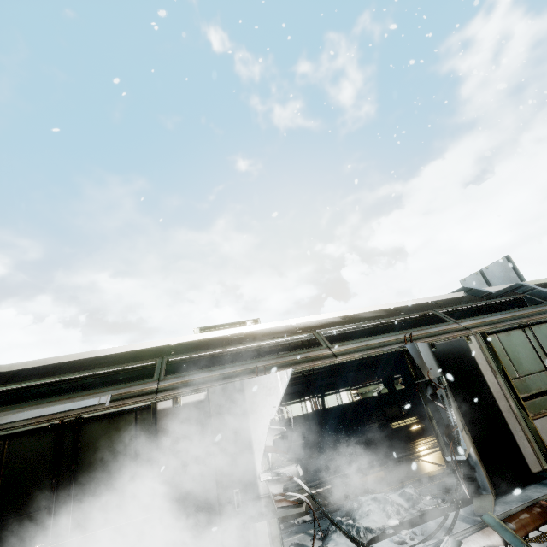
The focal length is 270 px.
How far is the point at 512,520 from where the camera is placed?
399 cm

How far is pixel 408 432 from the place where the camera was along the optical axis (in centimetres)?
1128

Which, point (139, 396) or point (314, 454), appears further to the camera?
point (314, 454)

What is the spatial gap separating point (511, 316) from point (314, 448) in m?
9.30

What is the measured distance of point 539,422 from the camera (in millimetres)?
5578

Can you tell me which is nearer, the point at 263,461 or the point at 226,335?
the point at 263,461

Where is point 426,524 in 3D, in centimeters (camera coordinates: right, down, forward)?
(249, 407, 443)

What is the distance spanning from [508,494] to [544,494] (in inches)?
19.5

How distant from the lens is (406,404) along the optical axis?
44.9 feet

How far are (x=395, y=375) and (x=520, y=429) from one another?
8858mm

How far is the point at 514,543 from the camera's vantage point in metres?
3.68

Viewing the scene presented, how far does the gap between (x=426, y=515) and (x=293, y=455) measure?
722 cm

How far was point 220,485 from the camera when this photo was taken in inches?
161

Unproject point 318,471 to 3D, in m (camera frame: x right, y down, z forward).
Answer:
(1.62, 7.14, 9.87)

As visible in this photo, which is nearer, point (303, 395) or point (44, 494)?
point (44, 494)

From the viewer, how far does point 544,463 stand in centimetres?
538

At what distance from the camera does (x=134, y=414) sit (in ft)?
14.5

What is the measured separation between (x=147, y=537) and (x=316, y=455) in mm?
8447

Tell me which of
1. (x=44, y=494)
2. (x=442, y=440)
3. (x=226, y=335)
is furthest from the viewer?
(x=226, y=335)

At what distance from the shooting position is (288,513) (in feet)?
12.6

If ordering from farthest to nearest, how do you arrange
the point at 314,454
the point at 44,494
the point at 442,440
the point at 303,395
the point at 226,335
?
the point at 303,395 → the point at 314,454 → the point at 226,335 → the point at 442,440 → the point at 44,494

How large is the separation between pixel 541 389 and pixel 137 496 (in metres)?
8.06

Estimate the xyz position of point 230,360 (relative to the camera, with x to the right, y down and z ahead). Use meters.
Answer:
(-1.59, 3.19, 10.07)
